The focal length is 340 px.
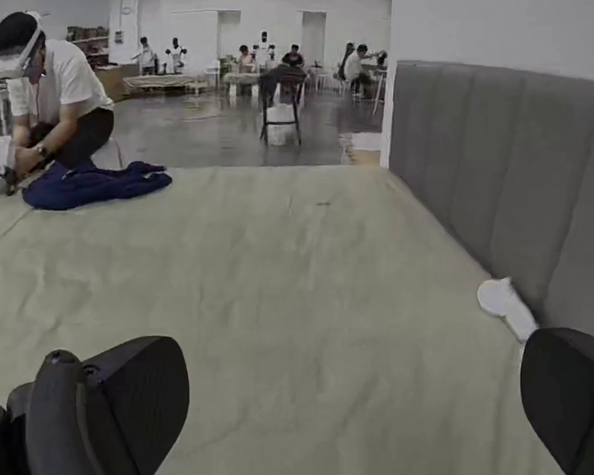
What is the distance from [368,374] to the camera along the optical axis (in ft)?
1.33

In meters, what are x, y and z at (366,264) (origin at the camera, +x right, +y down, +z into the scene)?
(0.128, 0.053, 0.616)

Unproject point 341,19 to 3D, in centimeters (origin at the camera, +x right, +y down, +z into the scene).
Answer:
(88.0, -490.7, 645.4)

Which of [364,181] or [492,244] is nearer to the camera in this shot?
[492,244]

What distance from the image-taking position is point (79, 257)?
612mm

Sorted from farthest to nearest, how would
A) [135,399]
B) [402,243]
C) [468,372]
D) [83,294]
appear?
1. [402,243]
2. [83,294]
3. [468,372]
4. [135,399]

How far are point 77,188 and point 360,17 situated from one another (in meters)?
7.69

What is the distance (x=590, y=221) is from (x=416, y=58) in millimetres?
908

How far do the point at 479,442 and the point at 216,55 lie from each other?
317.40 inches

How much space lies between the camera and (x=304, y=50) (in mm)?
6829

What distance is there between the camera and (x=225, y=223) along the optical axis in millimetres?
762

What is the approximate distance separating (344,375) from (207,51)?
7983mm

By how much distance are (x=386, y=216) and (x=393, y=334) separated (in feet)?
1.26

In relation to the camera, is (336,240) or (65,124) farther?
(65,124)

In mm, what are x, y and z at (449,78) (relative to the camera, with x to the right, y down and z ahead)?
(334, -348, 630)

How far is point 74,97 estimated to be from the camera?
1.12 m

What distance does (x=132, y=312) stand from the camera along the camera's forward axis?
50.1 centimetres

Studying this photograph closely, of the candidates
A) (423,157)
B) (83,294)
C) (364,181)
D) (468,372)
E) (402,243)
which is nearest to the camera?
(468,372)

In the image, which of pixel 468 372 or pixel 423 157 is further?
pixel 423 157

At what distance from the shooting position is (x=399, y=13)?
1141 mm

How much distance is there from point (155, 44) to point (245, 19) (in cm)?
220.6

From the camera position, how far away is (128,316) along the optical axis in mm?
492

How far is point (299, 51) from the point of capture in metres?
6.84
